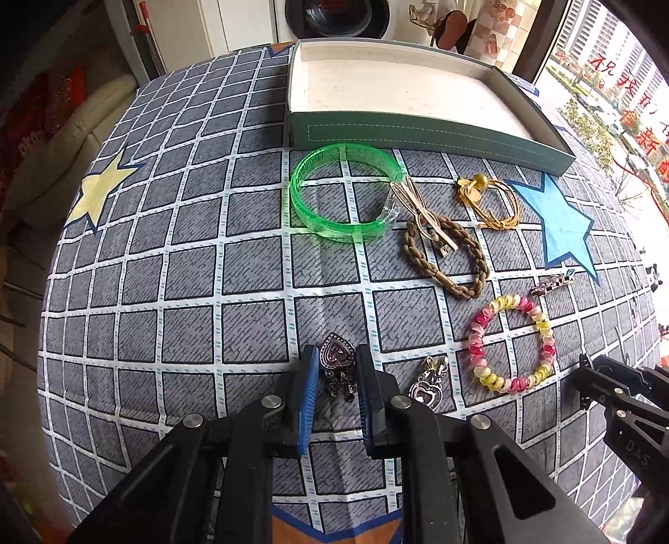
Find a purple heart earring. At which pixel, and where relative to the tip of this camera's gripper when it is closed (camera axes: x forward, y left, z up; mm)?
(336, 356), offset (-5, 0, 0)

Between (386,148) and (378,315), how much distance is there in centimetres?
13.1

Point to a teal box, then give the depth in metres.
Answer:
(418, 134), 0.164 metres

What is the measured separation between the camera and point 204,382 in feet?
0.400

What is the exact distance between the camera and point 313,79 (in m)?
0.218

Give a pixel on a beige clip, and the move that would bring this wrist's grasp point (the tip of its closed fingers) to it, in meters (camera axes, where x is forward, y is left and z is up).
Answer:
(422,213), offset (0.014, -0.052, 0.078)

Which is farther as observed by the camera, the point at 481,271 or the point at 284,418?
the point at 481,271

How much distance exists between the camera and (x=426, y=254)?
149mm

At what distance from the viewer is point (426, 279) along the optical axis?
144 mm

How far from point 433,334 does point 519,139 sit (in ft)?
0.609

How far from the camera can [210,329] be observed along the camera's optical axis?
13.2 centimetres

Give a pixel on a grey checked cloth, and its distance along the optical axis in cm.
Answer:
[188,272], 14.3 cm

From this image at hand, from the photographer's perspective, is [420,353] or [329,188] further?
[329,188]

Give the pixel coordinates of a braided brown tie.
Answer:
[447, 255]

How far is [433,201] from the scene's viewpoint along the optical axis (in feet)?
0.535

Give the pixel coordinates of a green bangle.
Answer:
(343,193)

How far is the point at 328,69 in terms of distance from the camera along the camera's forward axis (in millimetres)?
228

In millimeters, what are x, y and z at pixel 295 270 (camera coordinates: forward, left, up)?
(144, 23, 9)

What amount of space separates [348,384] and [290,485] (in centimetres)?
6.6

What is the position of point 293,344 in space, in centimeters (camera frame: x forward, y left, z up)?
(13.1, 2.3, -3.0)

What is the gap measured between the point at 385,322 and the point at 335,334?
28mm

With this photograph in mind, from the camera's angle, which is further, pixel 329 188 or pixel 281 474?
pixel 329 188

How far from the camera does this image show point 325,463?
0.359ft
